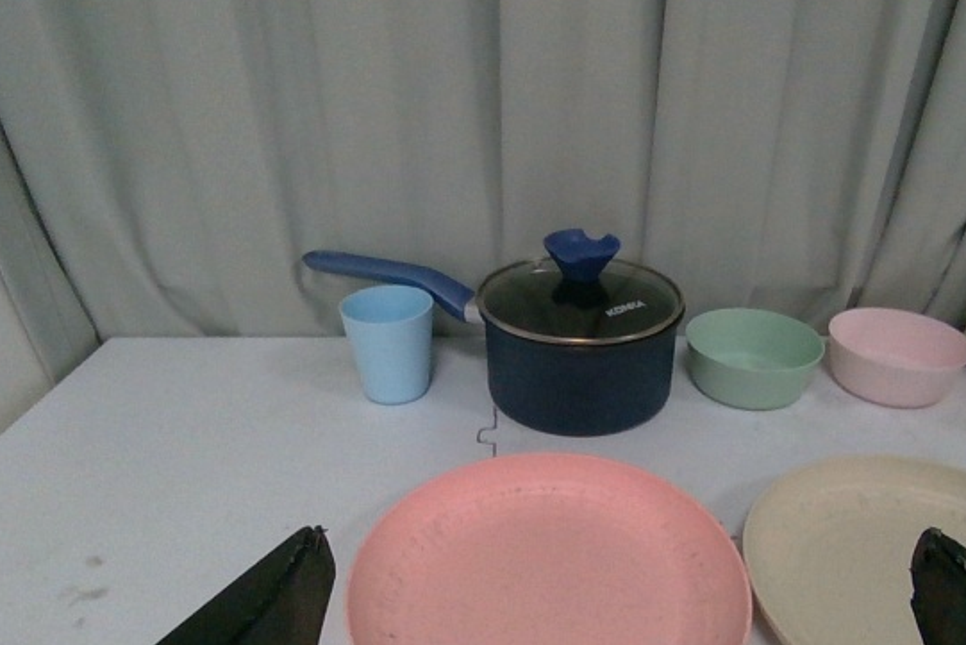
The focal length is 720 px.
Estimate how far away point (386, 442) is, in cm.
56.6
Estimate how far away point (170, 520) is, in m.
0.490
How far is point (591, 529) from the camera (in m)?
0.476
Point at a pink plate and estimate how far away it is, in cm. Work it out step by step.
Pixel: (547, 604)
Edges: (353, 638), (747, 582)
Size in the image = sqrt((747 - 353)^2 + (638 - 582)^2) = 398 px
Physical size: about 21.8 cm
Depth = focal length * physical size / size in the image = 720 * 21.8 / 398 = 39.4 cm
